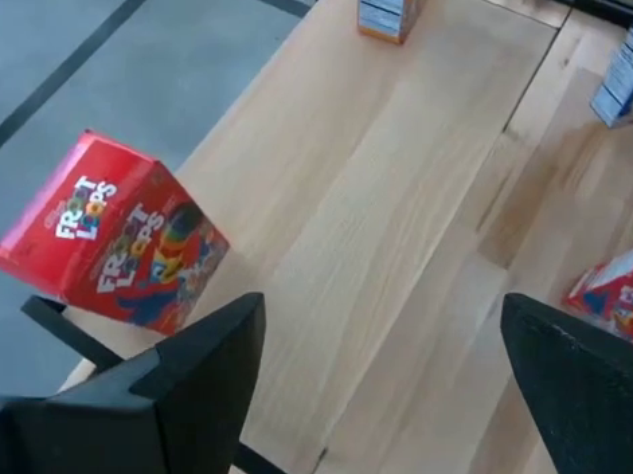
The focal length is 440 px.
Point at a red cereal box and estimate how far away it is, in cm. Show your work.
Pixel: (118, 249)
Edges: (75, 306), (161, 162)
Apparent size = sqrt((161 - 75)^2 + (306 - 162)^2) = 168 px
Real size ≈ 7.3 cm
Distance from the camera = focal length * real size / apparent size = 440 * 7.3 / 168 = 19.1 cm
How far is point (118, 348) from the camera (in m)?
0.27
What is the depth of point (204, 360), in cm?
7.1
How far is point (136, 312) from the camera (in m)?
0.23
